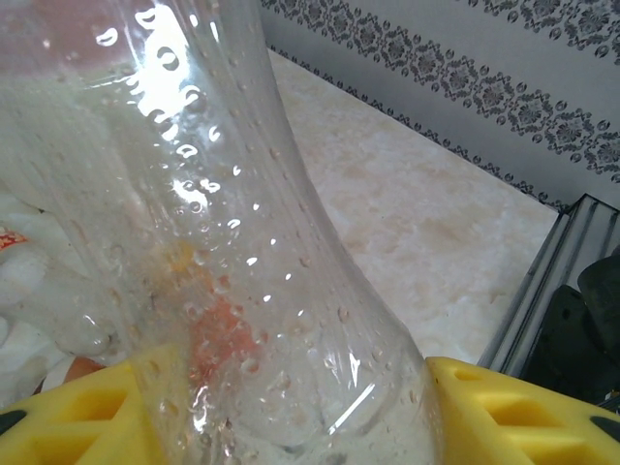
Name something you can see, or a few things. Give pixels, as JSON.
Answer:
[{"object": "clear plastic bottle", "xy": [242, 242]}]

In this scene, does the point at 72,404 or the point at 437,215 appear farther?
the point at 437,215

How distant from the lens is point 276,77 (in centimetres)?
66.0

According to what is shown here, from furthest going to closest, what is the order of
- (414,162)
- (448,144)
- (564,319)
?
(448,144) > (414,162) > (564,319)

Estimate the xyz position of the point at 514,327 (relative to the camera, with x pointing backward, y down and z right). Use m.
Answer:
(-0.403, 0.098, 0.225)

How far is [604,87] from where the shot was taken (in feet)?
1.604

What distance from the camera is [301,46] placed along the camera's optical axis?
2.491ft

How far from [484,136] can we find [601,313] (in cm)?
40.0

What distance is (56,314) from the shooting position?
30.1 cm

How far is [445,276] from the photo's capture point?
0.431 metres

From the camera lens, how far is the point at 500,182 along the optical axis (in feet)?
1.832

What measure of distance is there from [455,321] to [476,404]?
1.163 ft

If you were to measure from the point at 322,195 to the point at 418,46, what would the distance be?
328 millimetres

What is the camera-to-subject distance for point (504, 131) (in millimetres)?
597

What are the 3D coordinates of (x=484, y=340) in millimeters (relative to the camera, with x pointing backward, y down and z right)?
(-384, 106, 184)

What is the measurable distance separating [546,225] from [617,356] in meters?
0.261

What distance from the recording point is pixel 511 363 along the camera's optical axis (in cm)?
37.7

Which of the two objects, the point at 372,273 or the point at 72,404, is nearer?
the point at 72,404
